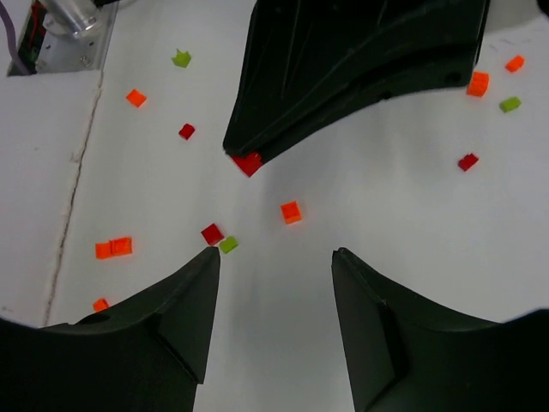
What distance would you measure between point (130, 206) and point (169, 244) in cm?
6.3

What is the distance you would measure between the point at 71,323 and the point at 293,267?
0.22 metres

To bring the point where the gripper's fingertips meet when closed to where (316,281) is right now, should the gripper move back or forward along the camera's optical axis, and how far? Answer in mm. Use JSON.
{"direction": "forward", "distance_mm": 159}

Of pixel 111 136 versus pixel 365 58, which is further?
pixel 111 136

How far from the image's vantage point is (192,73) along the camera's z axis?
405 mm

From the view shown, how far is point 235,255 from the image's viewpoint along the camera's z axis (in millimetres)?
324

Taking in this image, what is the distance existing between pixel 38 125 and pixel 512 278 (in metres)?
0.53

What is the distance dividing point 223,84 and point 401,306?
0.37 meters

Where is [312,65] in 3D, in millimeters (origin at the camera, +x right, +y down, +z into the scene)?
(15, -67, 155)

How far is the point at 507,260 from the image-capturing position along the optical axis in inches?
11.63

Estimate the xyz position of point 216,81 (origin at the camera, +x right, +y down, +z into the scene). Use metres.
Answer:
(-0.076, -0.152, 0.397)

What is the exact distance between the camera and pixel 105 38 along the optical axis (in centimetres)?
43.3

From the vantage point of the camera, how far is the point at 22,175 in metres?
0.38

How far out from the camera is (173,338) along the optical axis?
0.09 m

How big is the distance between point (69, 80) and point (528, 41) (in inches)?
21.29

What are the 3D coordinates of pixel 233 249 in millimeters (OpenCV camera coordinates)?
(-45, 38, 326)

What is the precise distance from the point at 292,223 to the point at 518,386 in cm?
28.8

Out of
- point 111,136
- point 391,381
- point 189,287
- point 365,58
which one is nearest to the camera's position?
point 391,381

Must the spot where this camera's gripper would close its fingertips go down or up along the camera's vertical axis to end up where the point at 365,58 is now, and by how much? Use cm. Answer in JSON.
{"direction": "up", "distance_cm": 8.7}

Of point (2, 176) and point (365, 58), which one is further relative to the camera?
point (2, 176)

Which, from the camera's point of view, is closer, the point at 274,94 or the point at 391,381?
the point at 391,381

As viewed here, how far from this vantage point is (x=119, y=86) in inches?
16.20

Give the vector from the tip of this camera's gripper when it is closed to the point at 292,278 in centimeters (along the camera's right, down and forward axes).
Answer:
(1.3, 4.1, 16.2)

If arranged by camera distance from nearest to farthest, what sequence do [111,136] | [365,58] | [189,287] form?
[189,287], [365,58], [111,136]

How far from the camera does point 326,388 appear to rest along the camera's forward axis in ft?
0.91

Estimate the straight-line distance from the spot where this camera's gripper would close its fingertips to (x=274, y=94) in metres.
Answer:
0.08

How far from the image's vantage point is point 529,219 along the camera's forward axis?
305mm
